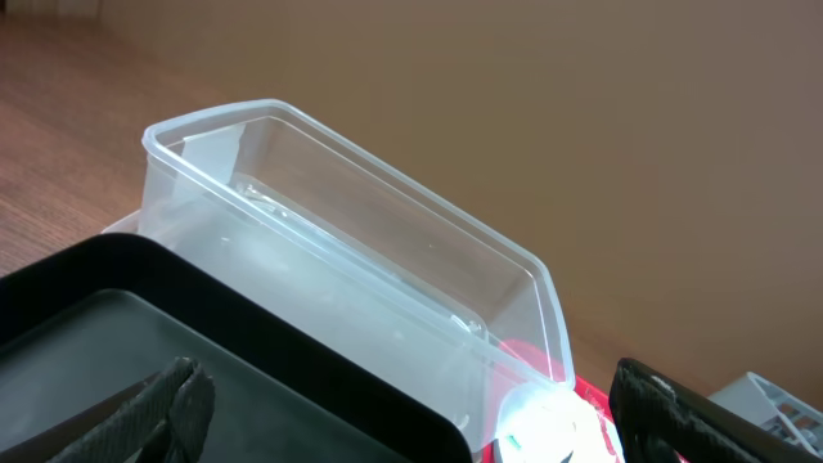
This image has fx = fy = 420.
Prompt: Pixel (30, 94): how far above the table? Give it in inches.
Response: Its height is 0.0 inches.

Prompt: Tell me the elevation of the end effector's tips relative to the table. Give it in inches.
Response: I'd estimate 7.1 inches.

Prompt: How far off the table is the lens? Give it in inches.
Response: It's 9.8 inches up.

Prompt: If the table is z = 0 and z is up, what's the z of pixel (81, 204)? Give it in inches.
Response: Its height is 0.0 inches.

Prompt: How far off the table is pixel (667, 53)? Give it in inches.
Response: Its height is 13.4 inches.

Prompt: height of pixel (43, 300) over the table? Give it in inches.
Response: It's 0.9 inches up.

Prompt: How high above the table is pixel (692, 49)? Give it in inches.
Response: It's 14.1 inches up.

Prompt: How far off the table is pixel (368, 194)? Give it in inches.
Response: Its height is 2.8 inches.

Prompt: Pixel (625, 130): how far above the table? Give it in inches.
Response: It's 9.7 inches up.

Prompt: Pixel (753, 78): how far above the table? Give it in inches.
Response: Its height is 14.5 inches.

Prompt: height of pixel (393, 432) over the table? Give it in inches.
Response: Its height is 0.7 inches.

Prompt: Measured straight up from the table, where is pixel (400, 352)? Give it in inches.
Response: It's 2.7 inches up.

